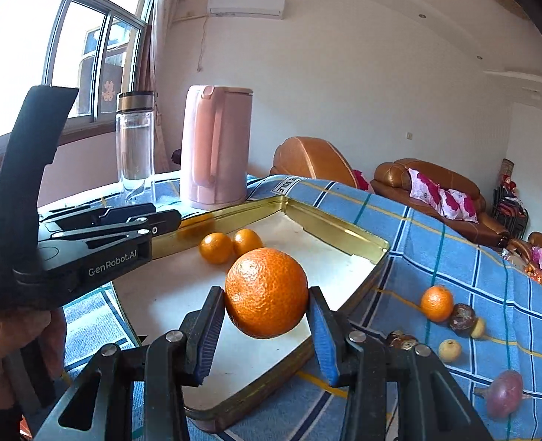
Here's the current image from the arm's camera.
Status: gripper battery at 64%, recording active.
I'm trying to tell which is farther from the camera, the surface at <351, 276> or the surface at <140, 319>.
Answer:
The surface at <351, 276> is further.
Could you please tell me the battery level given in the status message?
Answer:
The battery is at 64%.
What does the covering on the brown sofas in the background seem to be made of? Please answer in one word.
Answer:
Leather
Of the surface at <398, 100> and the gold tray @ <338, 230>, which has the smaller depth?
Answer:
The gold tray @ <338, 230> is the nearer one.
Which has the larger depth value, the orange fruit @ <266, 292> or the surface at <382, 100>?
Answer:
The surface at <382, 100> is the farther one.
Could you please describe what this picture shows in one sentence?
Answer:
A black gripper holds a round orange fruit above a white tray with a gold rim on a blue striped tablecloth, with other fruit, a pink jug and a clear bottle on the table and brown sofas in the background.
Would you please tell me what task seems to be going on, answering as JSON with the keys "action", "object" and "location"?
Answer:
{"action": "holding or moving with a gripper", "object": "orange fruit", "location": "over the tray"}
